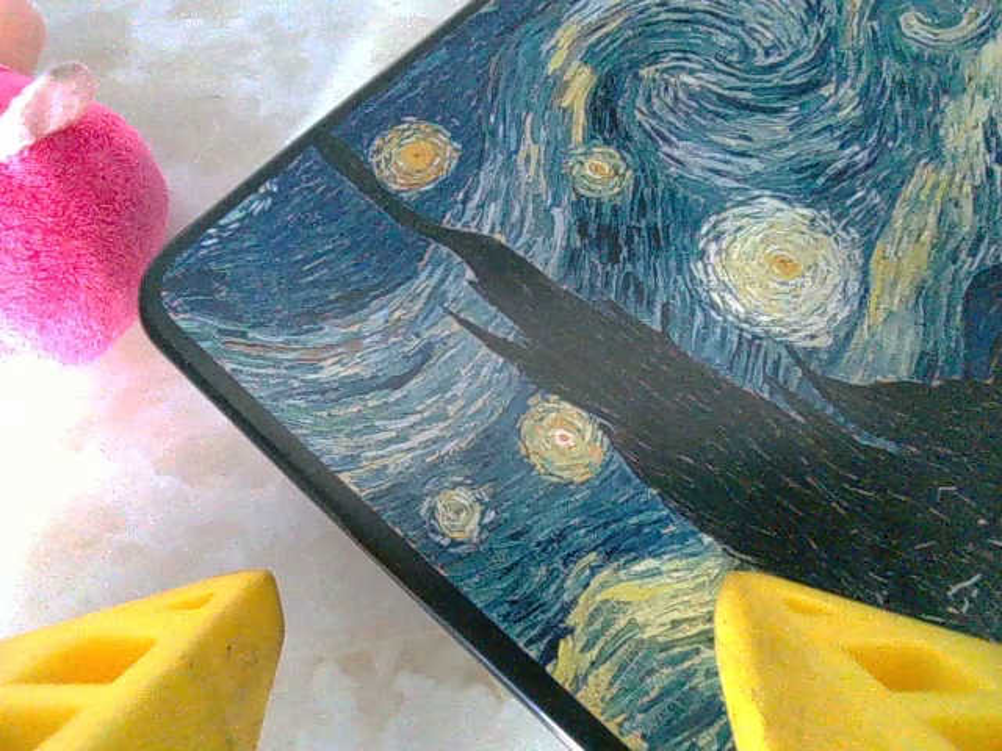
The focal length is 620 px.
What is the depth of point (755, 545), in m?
0.095
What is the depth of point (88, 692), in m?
0.059
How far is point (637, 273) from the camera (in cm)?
11.0
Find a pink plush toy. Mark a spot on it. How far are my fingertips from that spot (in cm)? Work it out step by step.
Where the fingertips would meet: at (495, 605), depth: about 9.4 cm
Pink plush toy: at (82, 180), depth: about 15.3 cm
Forward = object depth - fingertip depth = 15.3 - 9.4 = 5.9 cm
Right of the fingertips: about -10.3 cm
Down from the fingertips: about -8.4 cm
Straight-line distance = sqrt(forward^2 + right^2 + down^2) = sqrt(5.9^2 + (-10.3)^2 + (-8.4)^2) = 14.5 cm
